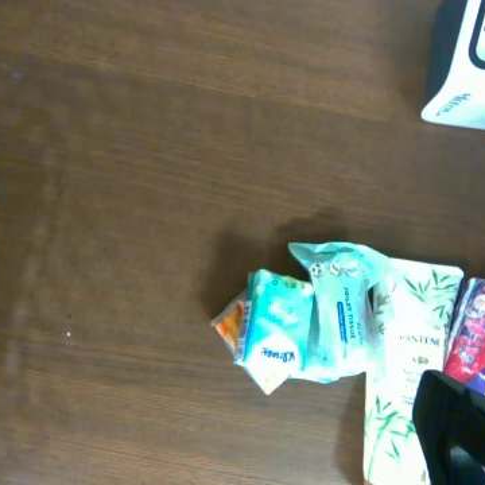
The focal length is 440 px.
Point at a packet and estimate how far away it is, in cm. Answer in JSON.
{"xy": [342, 264], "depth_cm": 35.4}
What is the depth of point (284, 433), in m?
0.381
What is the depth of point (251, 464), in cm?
37.8
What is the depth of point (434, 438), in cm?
8.6
